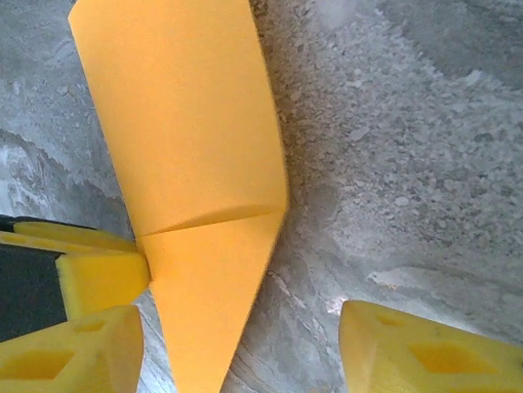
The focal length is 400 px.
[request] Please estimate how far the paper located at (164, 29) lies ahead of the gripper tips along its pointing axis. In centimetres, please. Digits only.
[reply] 7.9
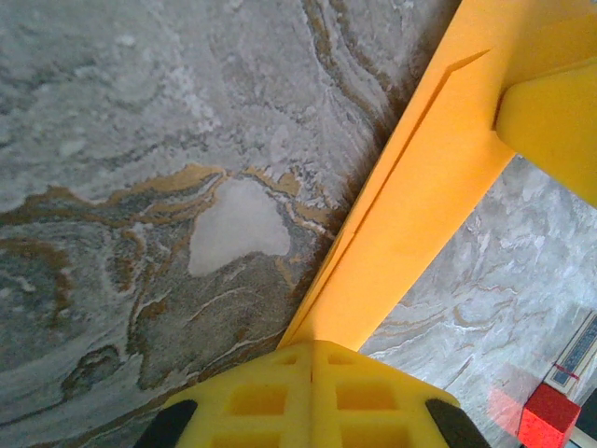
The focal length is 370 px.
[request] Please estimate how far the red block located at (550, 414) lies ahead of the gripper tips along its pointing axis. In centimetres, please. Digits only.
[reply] 12.8
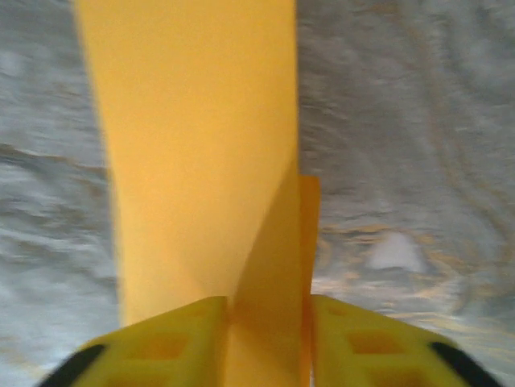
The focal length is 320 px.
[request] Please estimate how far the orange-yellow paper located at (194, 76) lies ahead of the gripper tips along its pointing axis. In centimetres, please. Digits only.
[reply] 5.4
